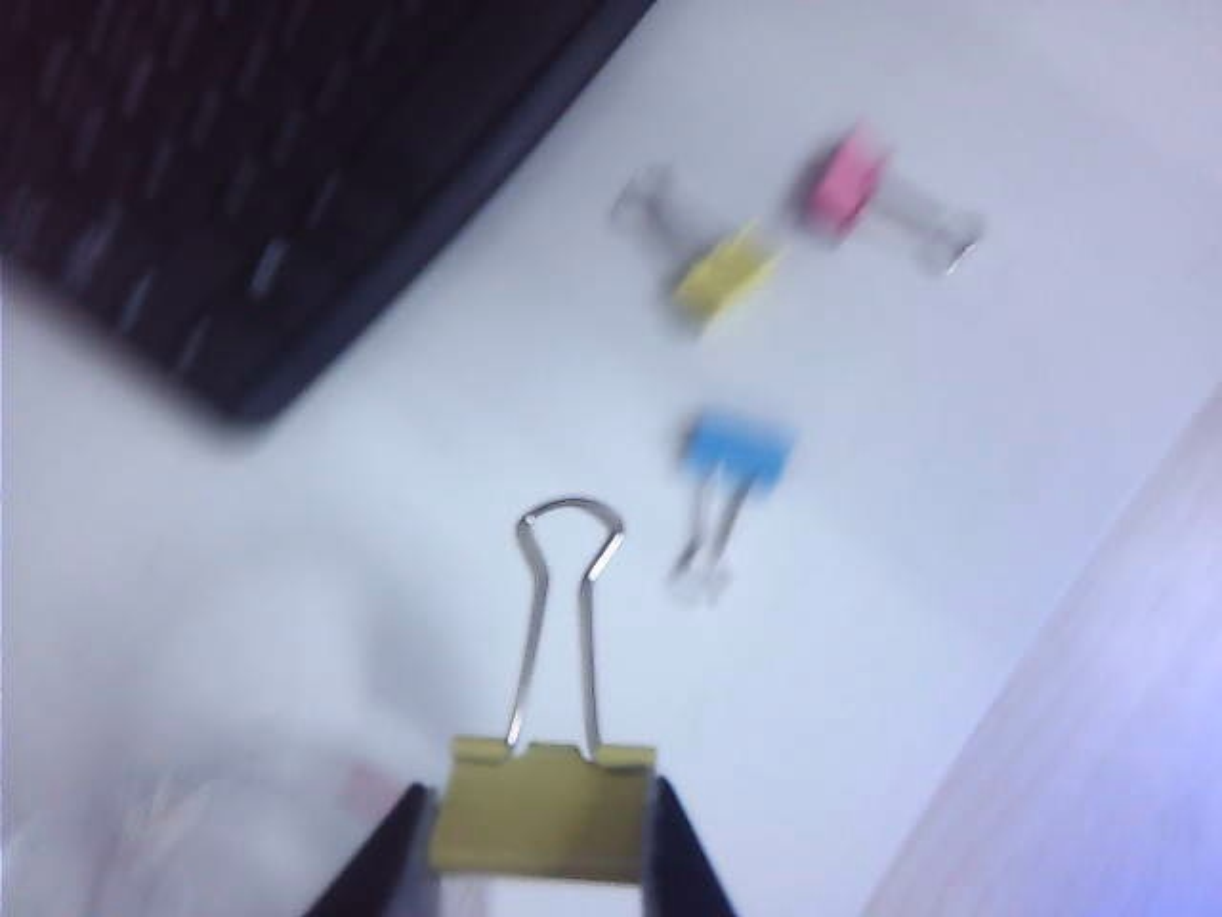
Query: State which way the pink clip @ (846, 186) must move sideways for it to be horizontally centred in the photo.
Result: left
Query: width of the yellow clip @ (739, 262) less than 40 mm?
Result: yes
